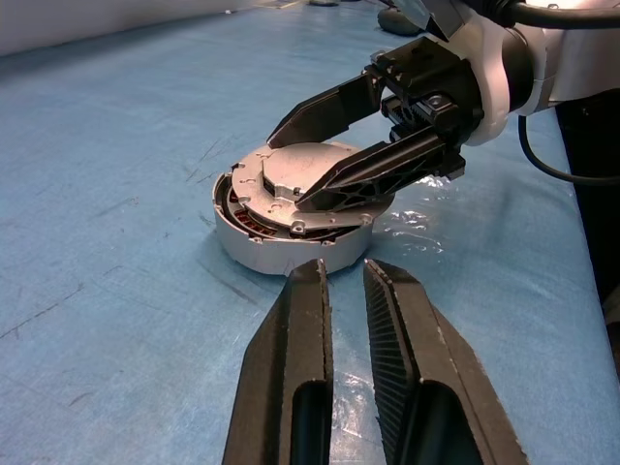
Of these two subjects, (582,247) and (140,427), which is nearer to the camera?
(140,427)

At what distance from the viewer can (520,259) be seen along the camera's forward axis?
0.23 m

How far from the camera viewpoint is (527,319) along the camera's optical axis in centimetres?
19.3

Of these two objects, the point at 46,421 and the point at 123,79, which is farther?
the point at 123,79

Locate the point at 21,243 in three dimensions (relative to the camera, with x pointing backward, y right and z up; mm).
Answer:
(-221, -170, -4)

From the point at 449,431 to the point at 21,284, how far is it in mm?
220

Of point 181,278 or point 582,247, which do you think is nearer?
point 181,278

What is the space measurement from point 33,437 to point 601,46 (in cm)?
28.8

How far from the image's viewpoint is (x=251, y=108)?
1.317 feet

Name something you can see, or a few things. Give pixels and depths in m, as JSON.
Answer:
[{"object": "housing", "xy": [255, 245], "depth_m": 0.192}, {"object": "lid", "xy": [307, 180], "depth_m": 0.205}]

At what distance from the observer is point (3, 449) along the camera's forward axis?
0.14m

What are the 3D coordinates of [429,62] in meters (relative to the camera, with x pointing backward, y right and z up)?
(-0.180, 0.057, 0.084)

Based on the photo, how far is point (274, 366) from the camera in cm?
6.7

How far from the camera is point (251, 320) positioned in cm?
18.5

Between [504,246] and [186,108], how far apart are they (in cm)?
32.9

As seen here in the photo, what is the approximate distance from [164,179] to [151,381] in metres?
0.17

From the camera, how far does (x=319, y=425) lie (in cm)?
6.2

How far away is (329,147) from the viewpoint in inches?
9.20
